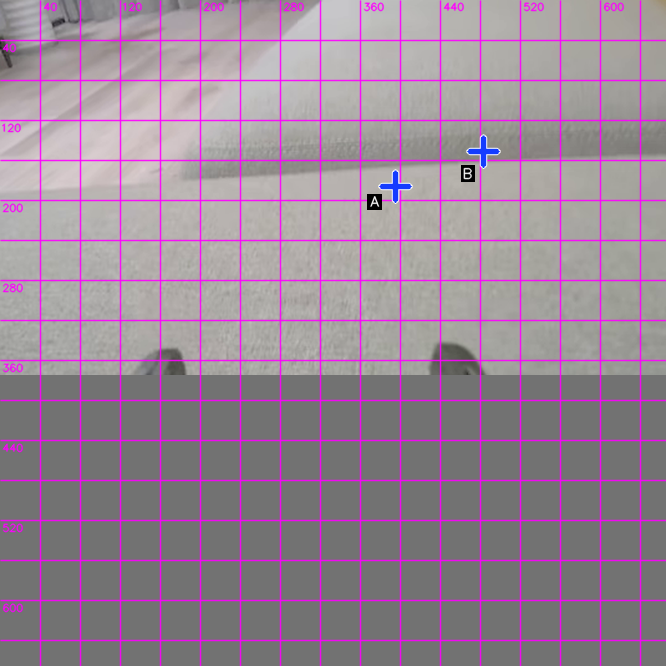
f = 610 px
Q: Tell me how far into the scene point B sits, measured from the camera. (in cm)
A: 55.7 cm
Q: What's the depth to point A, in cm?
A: 37.1 cm
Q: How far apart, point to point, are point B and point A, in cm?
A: 21.0 cm
